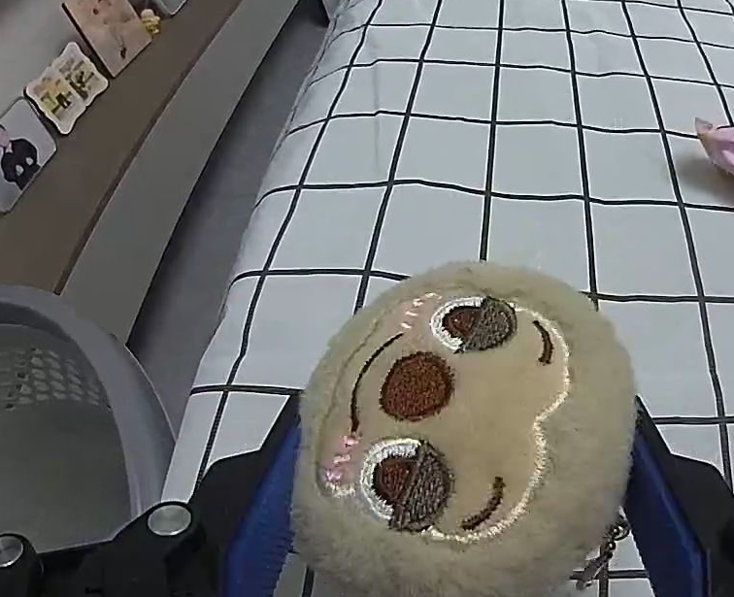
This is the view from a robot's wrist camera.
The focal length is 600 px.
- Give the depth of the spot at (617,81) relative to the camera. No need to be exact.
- 26 centimeters
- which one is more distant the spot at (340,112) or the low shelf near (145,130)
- The low shelf near (145,130)
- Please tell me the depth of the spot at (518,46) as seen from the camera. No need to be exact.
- 29 centimeters
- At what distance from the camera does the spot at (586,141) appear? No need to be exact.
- 24 centimeters
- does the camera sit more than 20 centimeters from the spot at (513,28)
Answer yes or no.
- Yes
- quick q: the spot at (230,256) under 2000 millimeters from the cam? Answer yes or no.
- Yes
